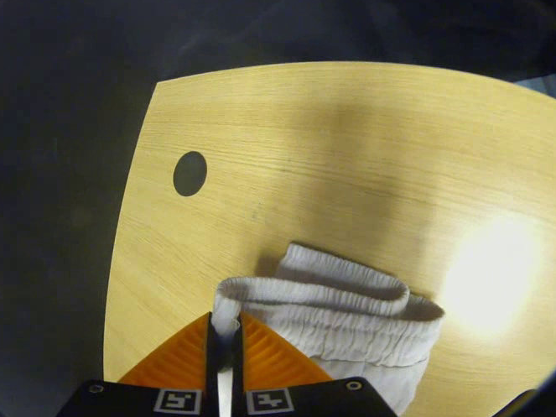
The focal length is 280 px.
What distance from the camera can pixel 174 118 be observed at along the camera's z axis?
341mm

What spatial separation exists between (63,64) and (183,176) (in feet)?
0.749

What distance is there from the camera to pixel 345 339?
0.165m

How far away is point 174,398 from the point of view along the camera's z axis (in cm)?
5.8

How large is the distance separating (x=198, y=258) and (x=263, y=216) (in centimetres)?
9.6

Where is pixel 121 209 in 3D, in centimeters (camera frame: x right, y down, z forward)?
(-24.3, 0.2, 37.0)

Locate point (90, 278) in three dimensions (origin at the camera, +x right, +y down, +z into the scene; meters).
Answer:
(-0.289, 0.131, 0.336)

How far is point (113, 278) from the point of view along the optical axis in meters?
0.366

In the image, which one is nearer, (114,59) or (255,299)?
(255,299)

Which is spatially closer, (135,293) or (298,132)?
(298,132)

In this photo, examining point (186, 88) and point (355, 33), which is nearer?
point (186, 88)

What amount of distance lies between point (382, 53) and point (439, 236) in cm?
53.4

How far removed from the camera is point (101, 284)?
359 millimetres

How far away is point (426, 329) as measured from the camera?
0.156m

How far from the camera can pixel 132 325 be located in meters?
0.332

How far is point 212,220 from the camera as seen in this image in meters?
0.286

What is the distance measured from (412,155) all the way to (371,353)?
17.4cm

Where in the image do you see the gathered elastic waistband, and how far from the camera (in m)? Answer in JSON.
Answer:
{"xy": [335, 306], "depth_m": 0.180}
